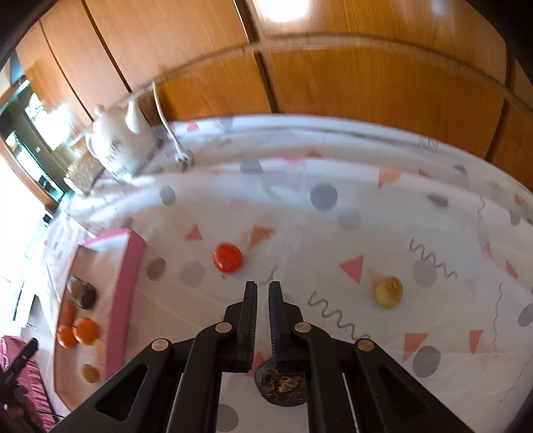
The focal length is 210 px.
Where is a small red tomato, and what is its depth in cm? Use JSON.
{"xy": [226, 254], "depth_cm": 19.4}
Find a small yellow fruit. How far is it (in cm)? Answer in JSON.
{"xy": [389, 289], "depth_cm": 14.3}
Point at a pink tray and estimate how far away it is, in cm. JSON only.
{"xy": [106, 260], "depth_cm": 26.2}
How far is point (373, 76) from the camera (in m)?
0.19
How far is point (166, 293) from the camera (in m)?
0.21
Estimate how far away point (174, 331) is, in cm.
18.2
